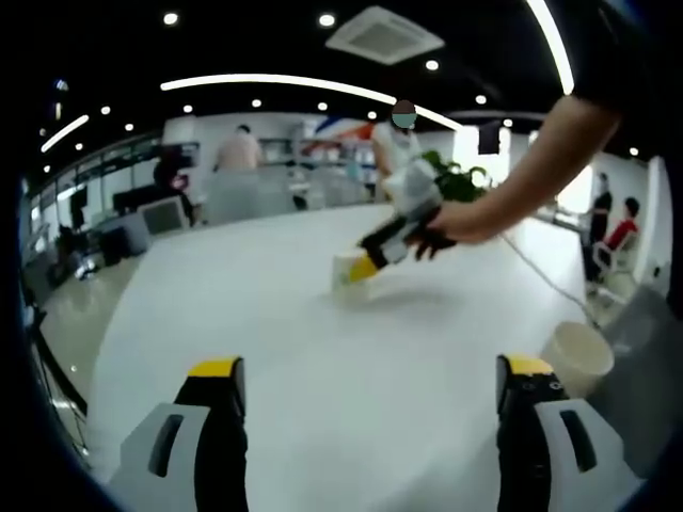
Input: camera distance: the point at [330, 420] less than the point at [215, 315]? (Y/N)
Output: Y
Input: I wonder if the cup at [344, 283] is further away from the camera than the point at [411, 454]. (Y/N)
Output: Y
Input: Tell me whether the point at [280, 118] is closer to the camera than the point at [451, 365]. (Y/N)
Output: N
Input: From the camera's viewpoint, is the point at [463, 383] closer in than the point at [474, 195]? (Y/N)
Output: Y
